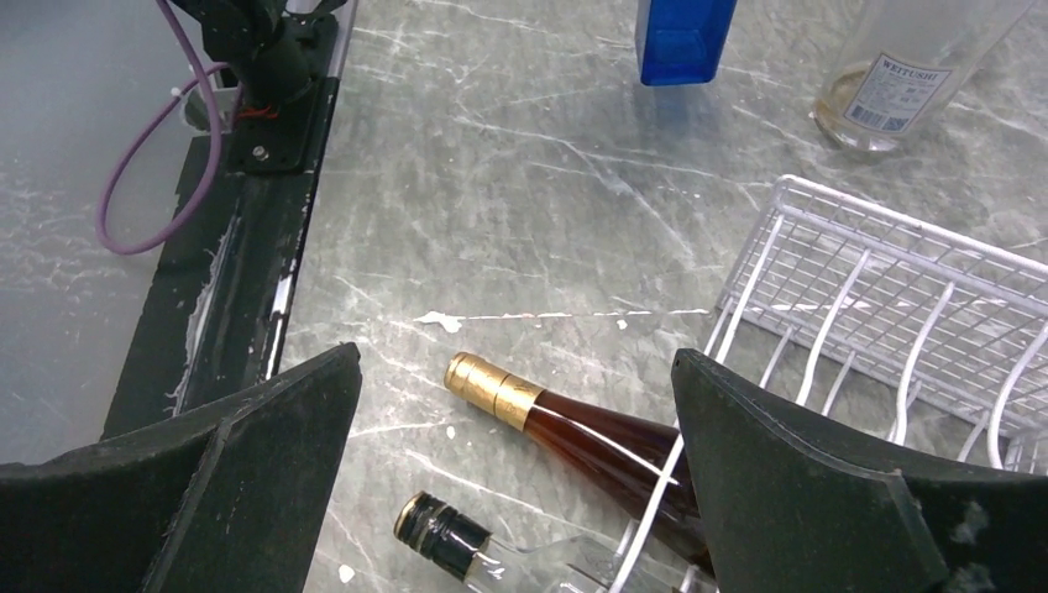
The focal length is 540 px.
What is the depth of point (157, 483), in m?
0.072
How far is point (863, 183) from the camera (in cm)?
42.4
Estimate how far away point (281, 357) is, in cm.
40.0
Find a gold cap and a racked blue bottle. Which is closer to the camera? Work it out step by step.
Gold cap: pixel (478, 382), depth ≈ 33.8 cm
Racked blue bottle: pixel (682, 25), depth ≈ 39.6 cm
Depths: 33.8 < 39.6
Closer: gold cap
